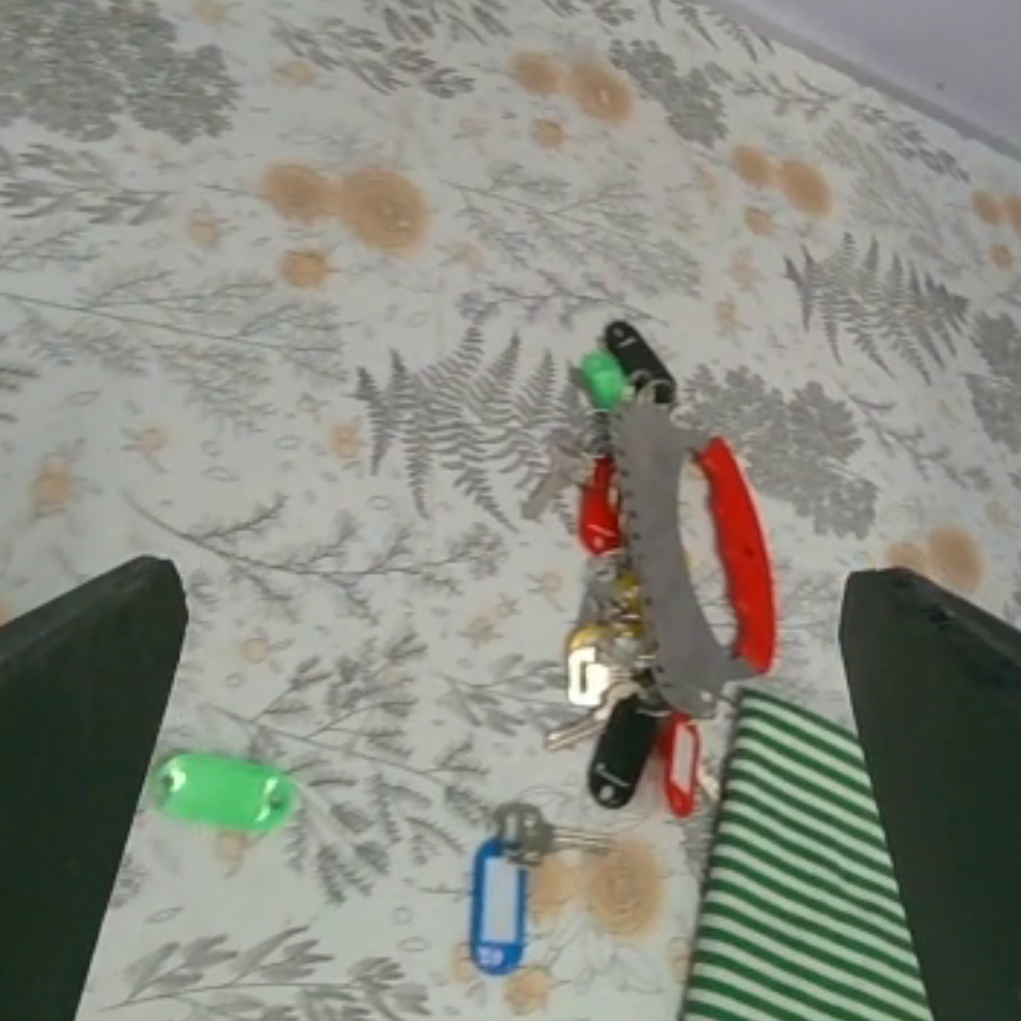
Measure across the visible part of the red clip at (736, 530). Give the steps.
True size ≈ 11.6 cm
Opposite edges: (718, 438), (765, 671)
Size in the image = √((765 - 718)² + (671 - 438)²) = 238 px
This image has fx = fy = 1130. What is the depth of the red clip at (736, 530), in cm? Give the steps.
Distance = focal length × true size / size in the image = 1130 × 11.6 / 238 = 55.1 cm
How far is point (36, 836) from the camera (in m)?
0.11
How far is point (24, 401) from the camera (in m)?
0.41
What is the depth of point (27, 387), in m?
0.41
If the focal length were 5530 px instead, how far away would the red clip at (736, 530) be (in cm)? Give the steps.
Distance = focal length × true size / size in the image = 5530 × 11.6 / 238 = 269.5 cm
